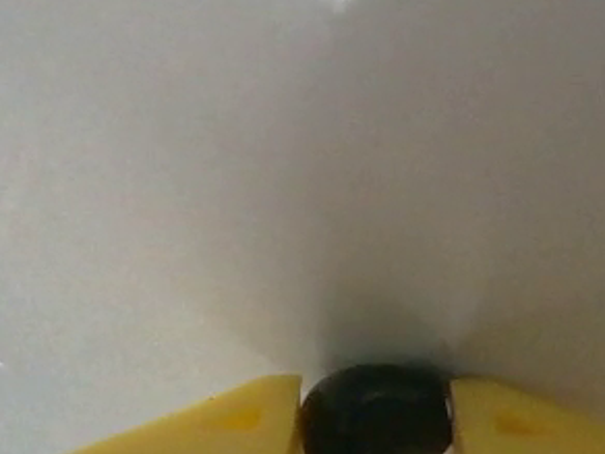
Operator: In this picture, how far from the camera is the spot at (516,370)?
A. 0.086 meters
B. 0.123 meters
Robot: A.
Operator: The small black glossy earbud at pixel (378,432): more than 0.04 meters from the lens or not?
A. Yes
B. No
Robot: A.
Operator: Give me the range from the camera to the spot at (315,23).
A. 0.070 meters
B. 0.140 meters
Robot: A.
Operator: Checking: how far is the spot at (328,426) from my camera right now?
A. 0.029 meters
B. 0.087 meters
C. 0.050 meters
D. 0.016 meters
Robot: B.
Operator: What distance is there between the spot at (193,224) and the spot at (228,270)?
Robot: 0.007 meters.
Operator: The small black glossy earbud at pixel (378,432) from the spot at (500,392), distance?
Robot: 0.013 meters.
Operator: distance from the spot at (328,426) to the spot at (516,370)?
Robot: 0.020 meters.
